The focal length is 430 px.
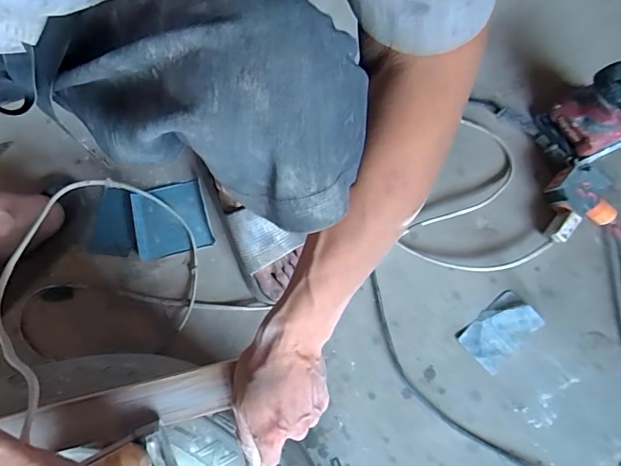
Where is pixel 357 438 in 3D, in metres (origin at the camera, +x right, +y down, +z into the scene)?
(0.062, 0.287, 0.615)

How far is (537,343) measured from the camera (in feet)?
2.146

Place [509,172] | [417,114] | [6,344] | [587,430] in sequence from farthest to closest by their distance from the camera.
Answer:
[509,172], [587,430], [6,344], [417,114]

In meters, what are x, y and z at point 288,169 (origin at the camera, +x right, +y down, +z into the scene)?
(-0.011, -0.031, 0.211)

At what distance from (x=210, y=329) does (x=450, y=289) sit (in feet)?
1.197

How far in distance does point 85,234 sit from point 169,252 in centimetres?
13.5

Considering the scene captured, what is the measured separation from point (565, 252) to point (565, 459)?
28.6 cm

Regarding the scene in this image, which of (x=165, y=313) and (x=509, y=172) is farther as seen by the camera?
(x=509, y=172)

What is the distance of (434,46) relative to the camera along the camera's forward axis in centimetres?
22.9

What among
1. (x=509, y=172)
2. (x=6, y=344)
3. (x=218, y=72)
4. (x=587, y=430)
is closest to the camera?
(x=218, y=72)

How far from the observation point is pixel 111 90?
29.9cm

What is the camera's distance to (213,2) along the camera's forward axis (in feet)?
0.699

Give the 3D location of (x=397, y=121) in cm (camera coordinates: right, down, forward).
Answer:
(4.9, -6.5, 25.5)

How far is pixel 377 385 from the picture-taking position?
2.075 feet

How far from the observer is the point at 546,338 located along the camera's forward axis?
0.656 meters

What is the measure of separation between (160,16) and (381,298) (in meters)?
0.505

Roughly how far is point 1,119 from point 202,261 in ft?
1.328

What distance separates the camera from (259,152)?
0.211 m

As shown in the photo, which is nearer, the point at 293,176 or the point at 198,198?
the point at 293,176

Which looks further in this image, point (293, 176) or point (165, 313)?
point (165, 313)

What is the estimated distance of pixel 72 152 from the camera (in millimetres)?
667

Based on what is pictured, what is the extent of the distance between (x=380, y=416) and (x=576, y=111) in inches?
20.95

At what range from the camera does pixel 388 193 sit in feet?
0.895
